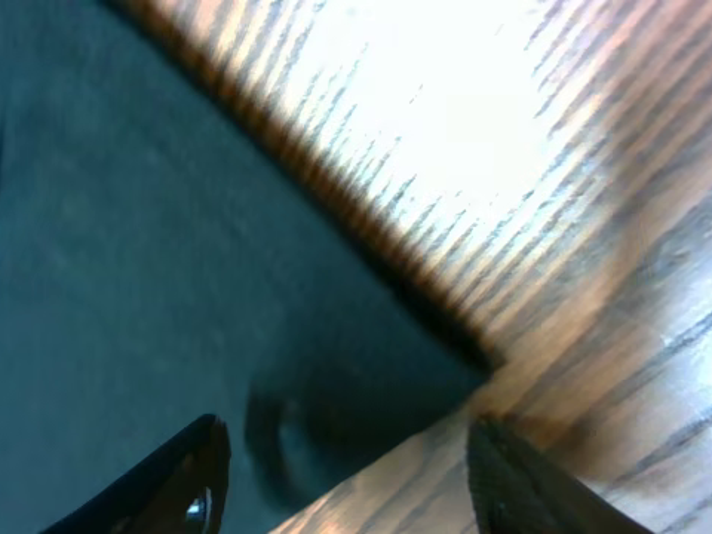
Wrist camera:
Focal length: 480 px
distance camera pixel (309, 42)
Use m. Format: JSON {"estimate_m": 0.088}
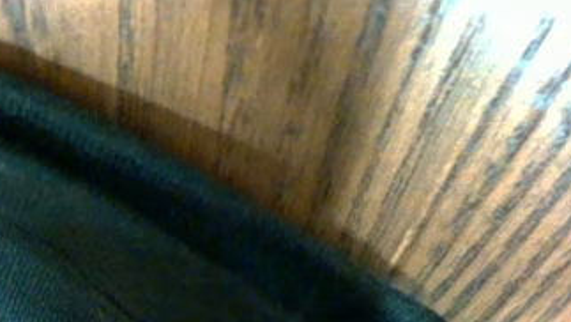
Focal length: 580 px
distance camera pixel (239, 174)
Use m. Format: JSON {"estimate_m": 0.059}
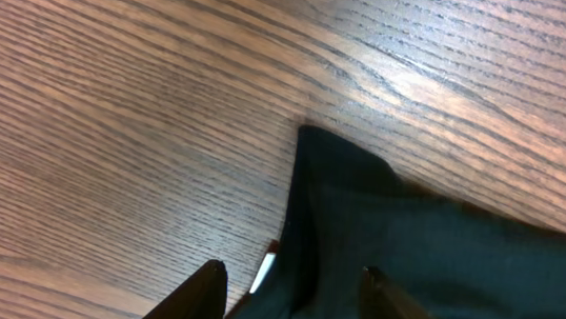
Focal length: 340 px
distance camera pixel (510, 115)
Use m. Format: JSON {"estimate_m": 0.147}
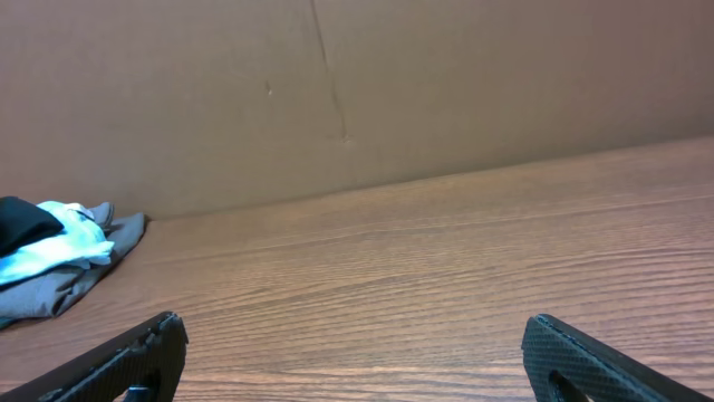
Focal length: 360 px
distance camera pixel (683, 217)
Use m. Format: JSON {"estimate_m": 0.384}
